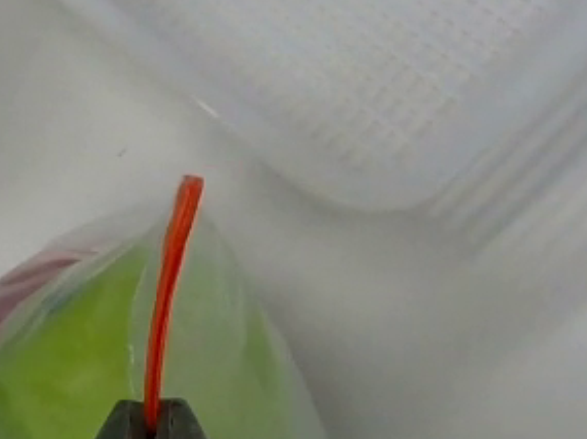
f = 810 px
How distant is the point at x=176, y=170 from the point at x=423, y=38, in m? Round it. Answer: 0.14 meters.
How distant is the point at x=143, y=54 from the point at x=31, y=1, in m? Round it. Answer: 0.18 meters.
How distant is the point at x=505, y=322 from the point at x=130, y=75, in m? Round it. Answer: 0.23 meters.
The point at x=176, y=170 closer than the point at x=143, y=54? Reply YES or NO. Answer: NO.
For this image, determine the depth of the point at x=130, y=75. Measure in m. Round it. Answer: 0.44 meters.
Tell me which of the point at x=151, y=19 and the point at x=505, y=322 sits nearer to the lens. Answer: The point at x=505, y=322.
